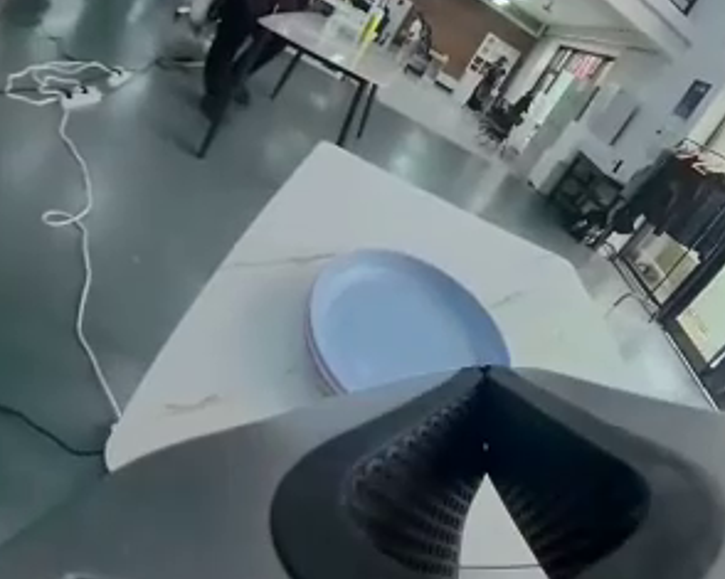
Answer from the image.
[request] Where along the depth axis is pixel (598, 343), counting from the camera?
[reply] roughly 654 millimeters
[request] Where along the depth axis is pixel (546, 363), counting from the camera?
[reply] roughly 555 millimeters
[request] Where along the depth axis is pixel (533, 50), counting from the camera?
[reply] roughly 4771 millimeters
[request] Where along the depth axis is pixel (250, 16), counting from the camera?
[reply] roughly 1622 millimeters
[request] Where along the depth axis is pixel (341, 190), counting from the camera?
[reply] roughly 675 millimeters
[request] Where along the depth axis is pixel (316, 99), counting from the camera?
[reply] roughly 3065 millimeters
